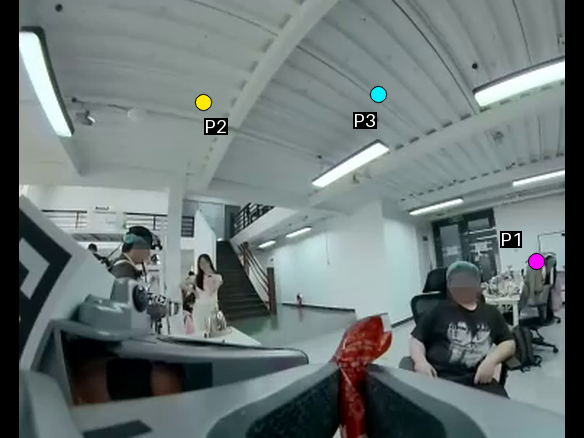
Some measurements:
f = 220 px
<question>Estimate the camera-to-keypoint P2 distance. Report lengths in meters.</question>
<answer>Roughly 2.15 metres.</answer>
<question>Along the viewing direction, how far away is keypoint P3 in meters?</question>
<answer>Roughly 1.97 metres.</answer>
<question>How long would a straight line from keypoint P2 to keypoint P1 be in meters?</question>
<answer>Roughly 4.04 metres.</answer>
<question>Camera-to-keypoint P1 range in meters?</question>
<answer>Roughly 1.49 metres.</answer>
